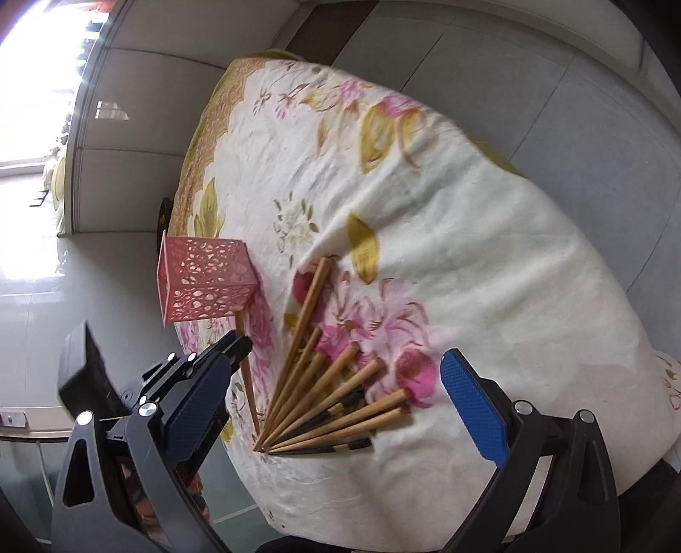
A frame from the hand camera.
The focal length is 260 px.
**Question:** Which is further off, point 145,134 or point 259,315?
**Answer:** Point 145,134.

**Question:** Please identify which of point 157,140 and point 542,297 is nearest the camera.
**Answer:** Point 542,297.

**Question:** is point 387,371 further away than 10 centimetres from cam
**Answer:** Yep.

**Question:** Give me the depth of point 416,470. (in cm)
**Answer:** 14.7 centimetres.

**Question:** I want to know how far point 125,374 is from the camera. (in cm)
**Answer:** 56.4 centimetres.

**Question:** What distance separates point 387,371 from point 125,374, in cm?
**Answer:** 80.7 centimetres.

